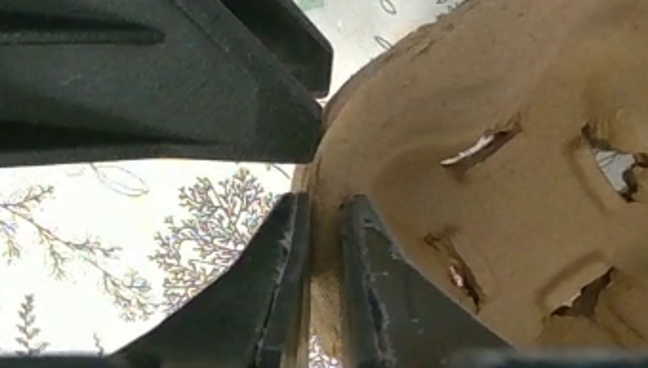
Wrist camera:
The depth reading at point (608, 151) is 0.187 m.
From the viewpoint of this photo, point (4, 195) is 0.296 m away.
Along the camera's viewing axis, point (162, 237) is 0.281 m out.
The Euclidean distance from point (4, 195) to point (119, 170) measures 0.047 m.
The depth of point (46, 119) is 0.151 m.
